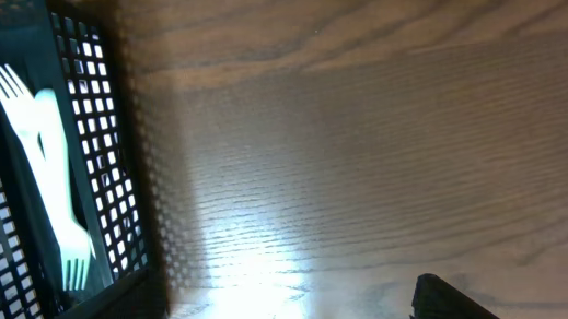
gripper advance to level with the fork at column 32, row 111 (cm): 19.4
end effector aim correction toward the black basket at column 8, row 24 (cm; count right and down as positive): -20.4, -6.1
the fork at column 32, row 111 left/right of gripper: left
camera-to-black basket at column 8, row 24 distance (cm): 25.6
